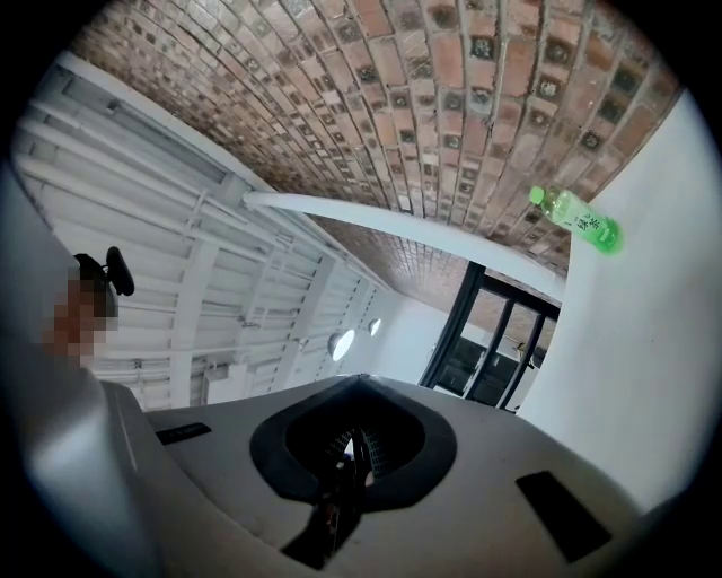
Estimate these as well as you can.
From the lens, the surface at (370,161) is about 22.7 inches away.
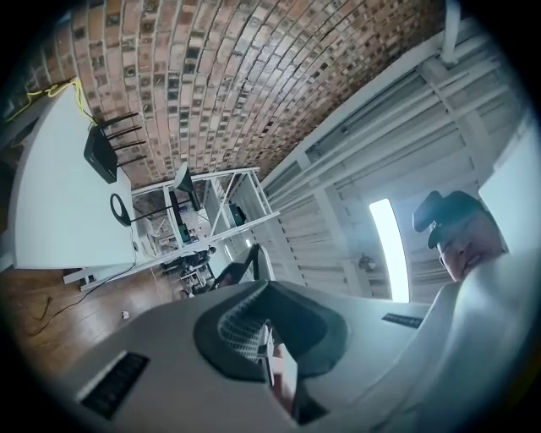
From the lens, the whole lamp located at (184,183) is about 24.4 inches away.
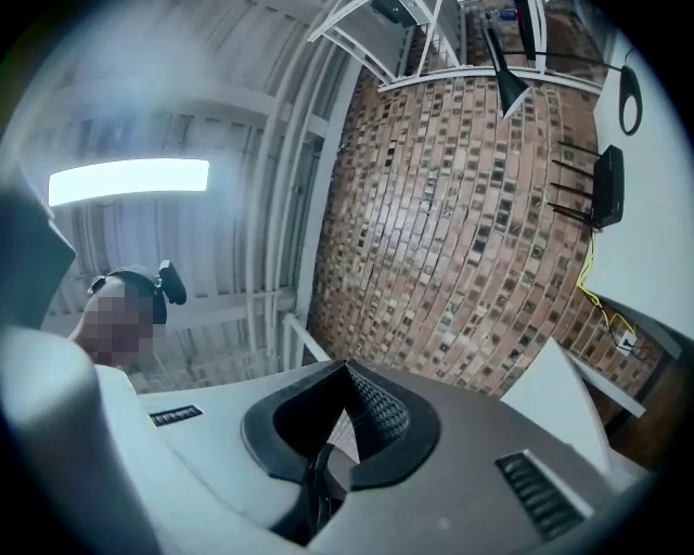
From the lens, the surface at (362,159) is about 41.8 inches away.
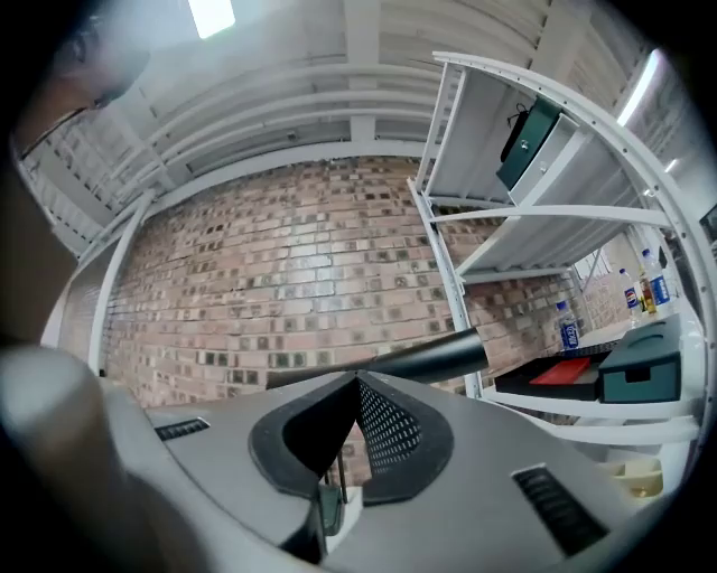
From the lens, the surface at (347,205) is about 32.5 inches away.
